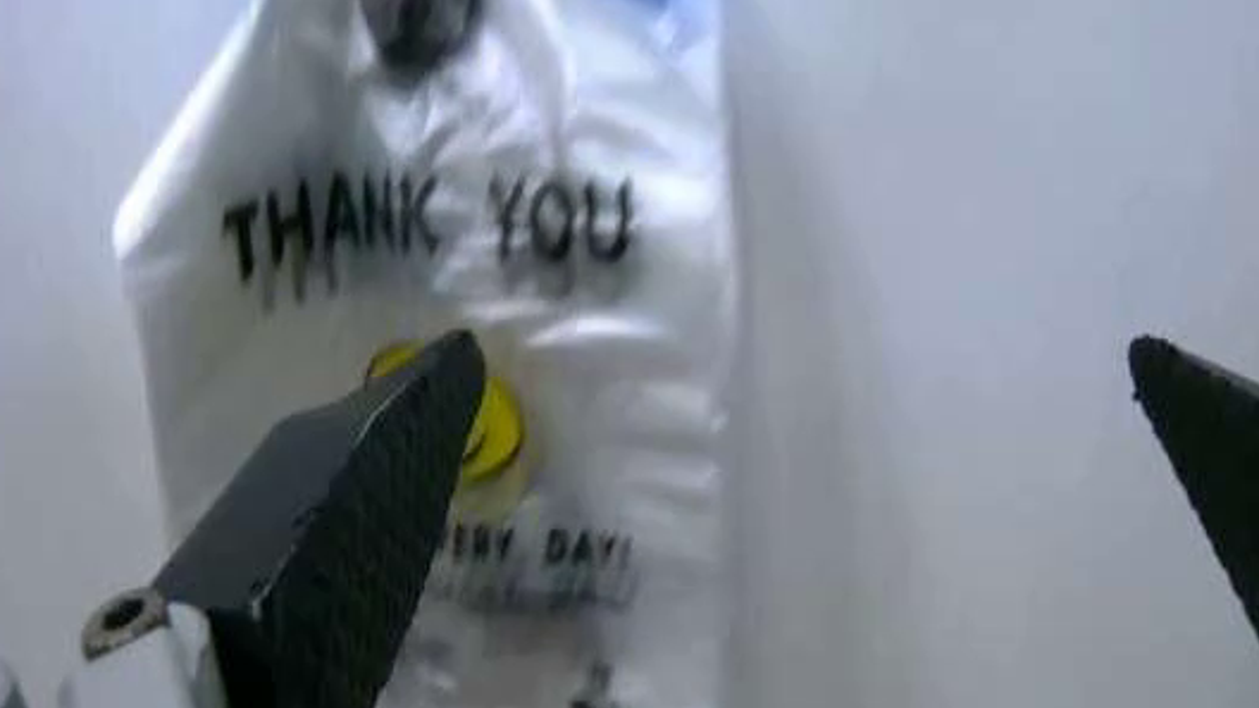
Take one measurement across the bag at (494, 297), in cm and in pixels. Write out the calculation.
True size ≈ 27.8 cm
Edge pixels: (125, 284), (735, 307)
Apparent size = √((735 − 125)² + (307 − 284)²) = 610 px
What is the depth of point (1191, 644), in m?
0.46
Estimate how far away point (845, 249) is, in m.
0.43
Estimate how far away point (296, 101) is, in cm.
38.5
